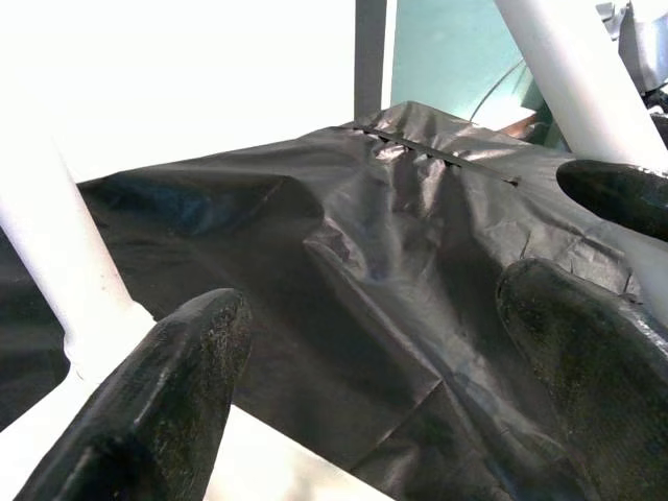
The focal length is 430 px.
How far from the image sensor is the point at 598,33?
7.27 inches

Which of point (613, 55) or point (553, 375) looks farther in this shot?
point (613, 55)

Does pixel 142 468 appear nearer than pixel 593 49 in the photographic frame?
Yes

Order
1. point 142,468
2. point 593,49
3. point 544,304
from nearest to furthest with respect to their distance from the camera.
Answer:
point 142,468, point 544,304, point 593,49

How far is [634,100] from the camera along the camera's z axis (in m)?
0.19

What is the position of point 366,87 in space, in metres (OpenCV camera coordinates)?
(0.051, -0.311, 0.806)

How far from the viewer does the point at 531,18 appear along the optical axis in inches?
7.34

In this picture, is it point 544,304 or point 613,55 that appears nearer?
point 544,304

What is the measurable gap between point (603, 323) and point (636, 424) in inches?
0.59

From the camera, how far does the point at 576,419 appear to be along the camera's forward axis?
0.07 meters

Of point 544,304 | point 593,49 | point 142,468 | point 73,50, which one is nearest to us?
point 142,468

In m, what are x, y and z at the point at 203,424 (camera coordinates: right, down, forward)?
(-0.023, 0.029, 0.072)

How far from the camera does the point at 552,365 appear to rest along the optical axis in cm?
8.2

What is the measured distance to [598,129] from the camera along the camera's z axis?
19.3 cm

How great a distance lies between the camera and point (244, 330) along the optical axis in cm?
9.4

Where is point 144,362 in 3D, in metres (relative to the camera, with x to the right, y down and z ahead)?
(-0.030, 0.017, 0.066)

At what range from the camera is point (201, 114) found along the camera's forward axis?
1.965 feet

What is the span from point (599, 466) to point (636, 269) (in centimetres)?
15.8

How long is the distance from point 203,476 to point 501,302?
0.07 meters

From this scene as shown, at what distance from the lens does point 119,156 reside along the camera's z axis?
0.54m

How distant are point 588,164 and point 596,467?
0.17 metres

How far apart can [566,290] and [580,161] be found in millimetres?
155
